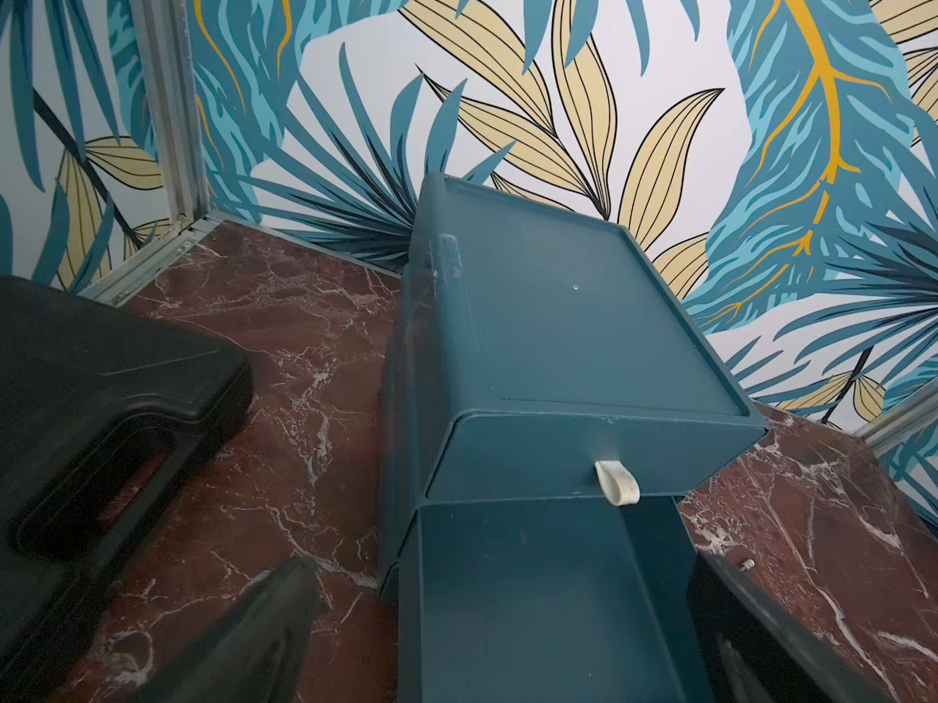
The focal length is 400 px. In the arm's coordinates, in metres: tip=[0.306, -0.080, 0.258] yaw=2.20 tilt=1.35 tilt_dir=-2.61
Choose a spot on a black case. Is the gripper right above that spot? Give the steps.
Black case: at (76, 389)
Spot straight below the gripper: below the image
Gap right in the image ≈ -0.222 m
Gap up in the image ≈ 0.142 m
Image right, in the arm's axes = (cos(yaw), sin(yaw)) = (cos(2.20), sin(2.20)) = (-0.589, 0.808)
Image up, in the arm's axes = (-sin(yaw), cos(yaw)) = (-0.808, -0.589)
Move = gap right * image right + gap up * image up = -0.222 * (-0.589, 0.808) + 0.142 * (-0.808, -0.589) = (0.016, -0.263) m
New position = tip + move = (0.306, -0.080) + (0.016, -0.263) = (0.322, -0.343) m
Length of the move = sqrt(0.016^2 + (-0.263)^2) = 0.263 m
Lined up (within 0.02 m)? 0.263 >= 0.02, so no
